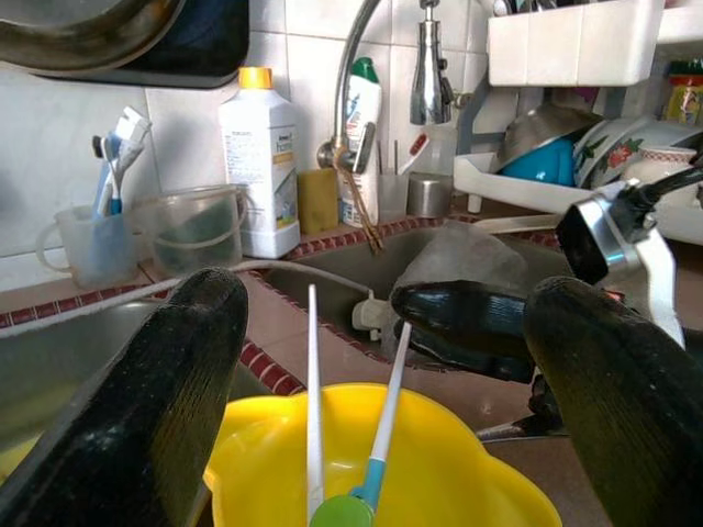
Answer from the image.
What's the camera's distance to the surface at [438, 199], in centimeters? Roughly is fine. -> 77 centimeters from the camera.
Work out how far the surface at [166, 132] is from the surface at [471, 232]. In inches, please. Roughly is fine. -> About 17 inches, straight-line.
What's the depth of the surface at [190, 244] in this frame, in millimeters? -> It's roughly 471 millimeters from the lens.
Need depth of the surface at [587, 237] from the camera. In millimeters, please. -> The camera is 203 millimeters from the surface at [587, 237].
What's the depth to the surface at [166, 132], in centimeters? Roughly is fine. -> Roughly 54 centimeters.
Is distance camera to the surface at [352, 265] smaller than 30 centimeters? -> no
